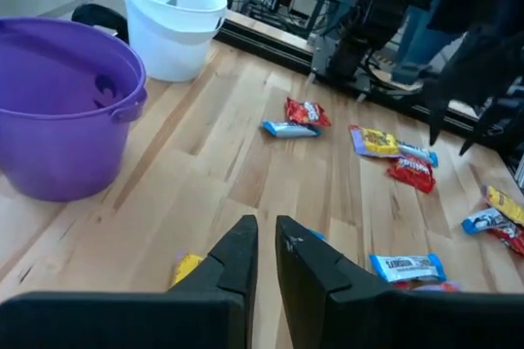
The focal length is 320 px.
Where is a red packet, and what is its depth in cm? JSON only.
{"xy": [306, 112], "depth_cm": 49.8}
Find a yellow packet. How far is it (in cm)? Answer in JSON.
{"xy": [497, 199], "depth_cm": 48.7}
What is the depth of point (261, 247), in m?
0.327
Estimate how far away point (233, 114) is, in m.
0.472
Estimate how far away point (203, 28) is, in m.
0.425
